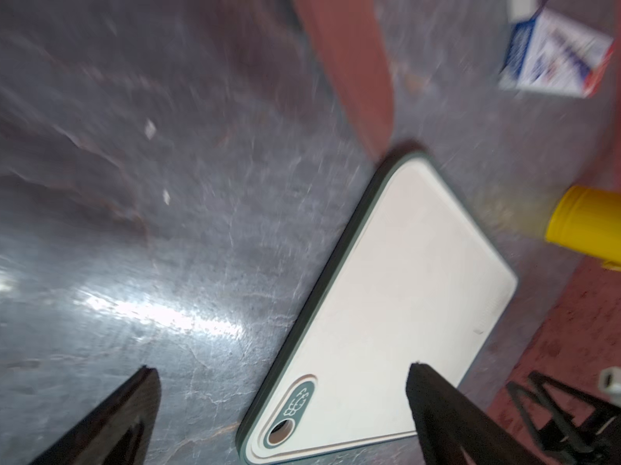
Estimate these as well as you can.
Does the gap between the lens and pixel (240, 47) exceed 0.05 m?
yes
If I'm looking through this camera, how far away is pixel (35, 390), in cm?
Somewhere near 11.2 cm.
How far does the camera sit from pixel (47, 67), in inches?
It's roughly 3.3 in from the lens.
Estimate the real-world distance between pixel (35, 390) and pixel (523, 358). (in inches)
Approximately 36.0 in.
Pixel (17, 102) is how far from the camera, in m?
Close to 0.081 m.
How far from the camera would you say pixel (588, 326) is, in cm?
It's roughly 65.6 cm from the lens.
